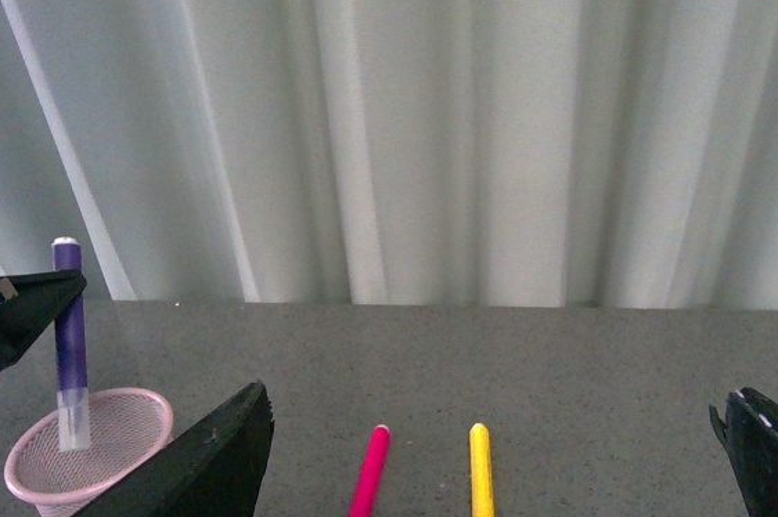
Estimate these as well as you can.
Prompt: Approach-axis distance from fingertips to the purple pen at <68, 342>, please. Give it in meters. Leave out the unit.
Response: 0.208

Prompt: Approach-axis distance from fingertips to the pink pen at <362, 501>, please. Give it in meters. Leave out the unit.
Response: 0.189

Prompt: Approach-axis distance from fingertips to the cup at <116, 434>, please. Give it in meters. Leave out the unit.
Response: 0.186

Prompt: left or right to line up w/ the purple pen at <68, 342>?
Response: left

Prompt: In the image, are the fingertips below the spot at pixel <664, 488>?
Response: no

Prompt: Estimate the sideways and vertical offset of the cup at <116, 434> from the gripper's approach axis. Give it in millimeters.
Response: left: 226 / down: 202

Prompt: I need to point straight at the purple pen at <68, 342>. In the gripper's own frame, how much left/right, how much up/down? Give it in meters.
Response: left: 0.251 / down: 0.142

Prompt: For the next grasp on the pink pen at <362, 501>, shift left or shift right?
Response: left

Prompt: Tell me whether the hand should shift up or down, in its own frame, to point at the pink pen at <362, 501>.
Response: down

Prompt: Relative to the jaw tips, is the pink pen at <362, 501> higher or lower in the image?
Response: lower

